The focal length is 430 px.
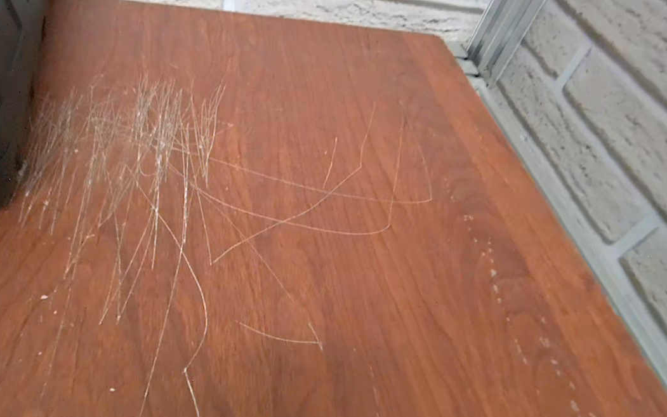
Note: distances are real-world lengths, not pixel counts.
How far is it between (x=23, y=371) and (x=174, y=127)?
16.4cm

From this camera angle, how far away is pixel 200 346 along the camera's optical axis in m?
0.186

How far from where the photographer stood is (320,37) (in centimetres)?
40.1

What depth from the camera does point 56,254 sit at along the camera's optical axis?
19.3 centimetres

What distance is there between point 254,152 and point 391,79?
6.35 inches

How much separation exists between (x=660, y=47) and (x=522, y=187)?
0.122 meters

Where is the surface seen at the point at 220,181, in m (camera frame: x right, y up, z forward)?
(-0.070, 0.015, 0.254)

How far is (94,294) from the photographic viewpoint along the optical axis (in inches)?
7.30

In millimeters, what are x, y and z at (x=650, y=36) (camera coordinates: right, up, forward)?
(220, 111, 346)

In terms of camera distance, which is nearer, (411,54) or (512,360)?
(512,360)

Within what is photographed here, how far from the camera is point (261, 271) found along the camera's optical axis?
22.2 centimetres

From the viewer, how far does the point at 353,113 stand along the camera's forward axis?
13.33 inches

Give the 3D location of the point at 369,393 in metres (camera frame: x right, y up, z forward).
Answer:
(0.015, -0.081, 0.197)

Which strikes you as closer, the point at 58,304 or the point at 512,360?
the point at 58,304

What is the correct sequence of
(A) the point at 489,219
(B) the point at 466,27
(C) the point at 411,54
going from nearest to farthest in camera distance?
1. (A) the point at 489,219
2. (C) the point at 411,54
3. (B) the point at 466,27

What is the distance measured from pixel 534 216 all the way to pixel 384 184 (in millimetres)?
113

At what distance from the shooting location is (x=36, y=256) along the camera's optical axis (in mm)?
189

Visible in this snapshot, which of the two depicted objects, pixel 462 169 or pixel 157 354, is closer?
pixel 157 354

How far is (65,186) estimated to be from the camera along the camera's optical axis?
0.219m

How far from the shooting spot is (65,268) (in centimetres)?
19.0

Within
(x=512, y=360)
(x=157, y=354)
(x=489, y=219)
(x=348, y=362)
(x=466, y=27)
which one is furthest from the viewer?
(x=466, y=27)

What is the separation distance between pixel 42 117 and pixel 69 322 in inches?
5.43

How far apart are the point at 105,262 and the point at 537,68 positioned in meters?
0.397
